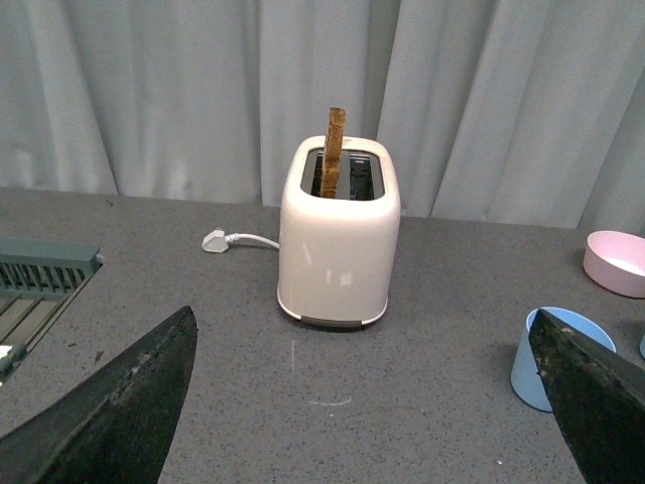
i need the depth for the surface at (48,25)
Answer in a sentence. I'd say 584 mm.
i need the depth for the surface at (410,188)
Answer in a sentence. I'd say 695 mm.
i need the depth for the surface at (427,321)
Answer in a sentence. I'd say 503 mm.
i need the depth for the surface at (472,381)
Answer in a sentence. I'd say 430 mm.
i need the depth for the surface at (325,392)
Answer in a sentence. I'd say 409 mm.
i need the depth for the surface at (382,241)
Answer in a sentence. I'd say 414 mm.
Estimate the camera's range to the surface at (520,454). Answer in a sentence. I'd estimate 364 mm.
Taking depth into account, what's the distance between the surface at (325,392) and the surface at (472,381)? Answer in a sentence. That's roughly 159 mm.
